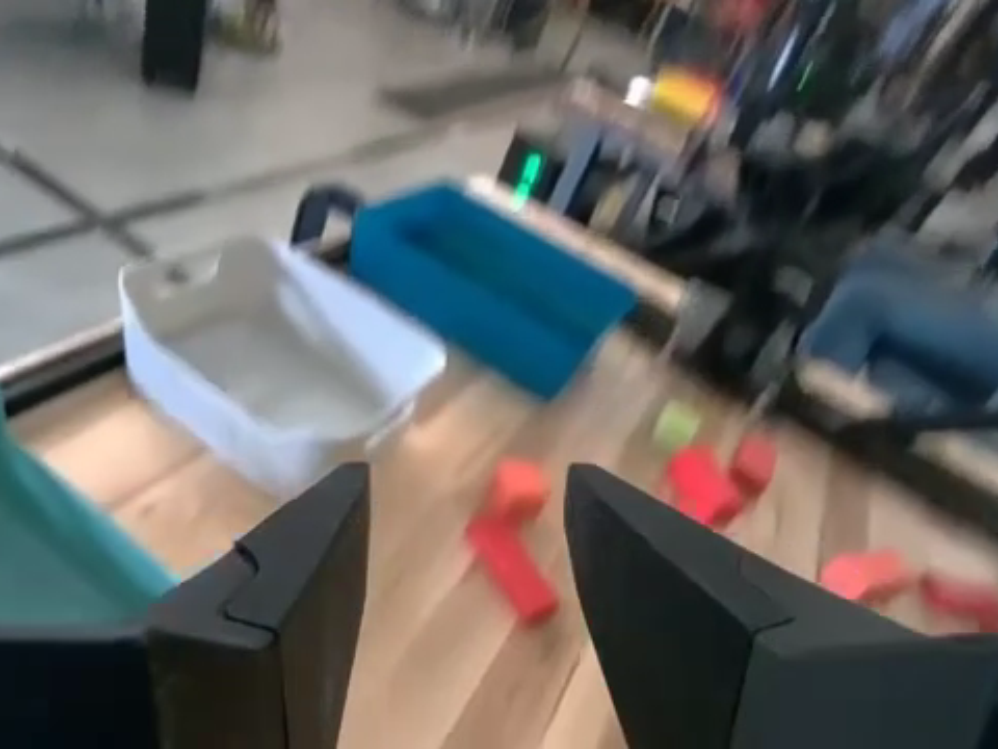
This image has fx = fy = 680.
- side offset from the fingertips to the white bin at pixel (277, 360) (inches): 4.8 left
- side offset from the fingertips to the orange-red block at pixel (493, 541) (inches): 1.5 right
- the white bin forward offset from the fingertips along the gripper's pointing direction (inches): 15.8
